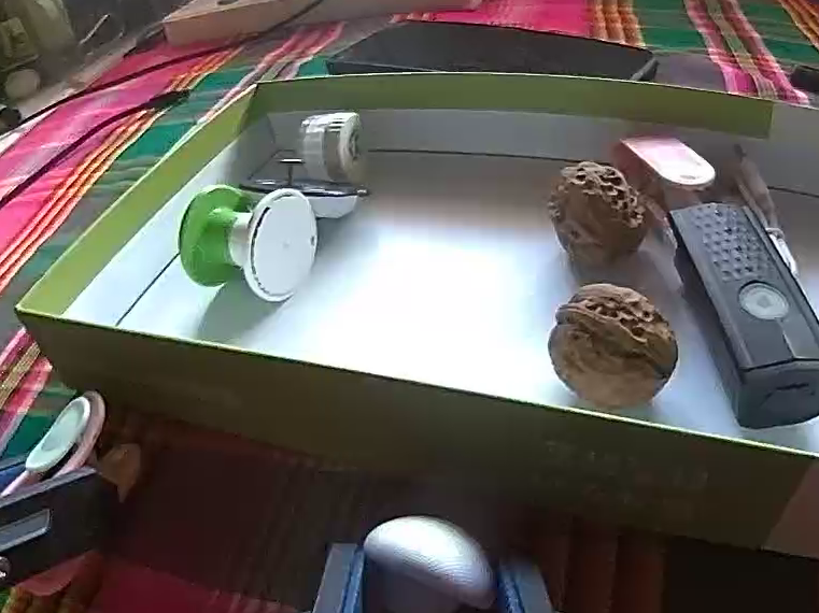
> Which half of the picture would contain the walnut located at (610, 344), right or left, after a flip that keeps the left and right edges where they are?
Right
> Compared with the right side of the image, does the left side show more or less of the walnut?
Less
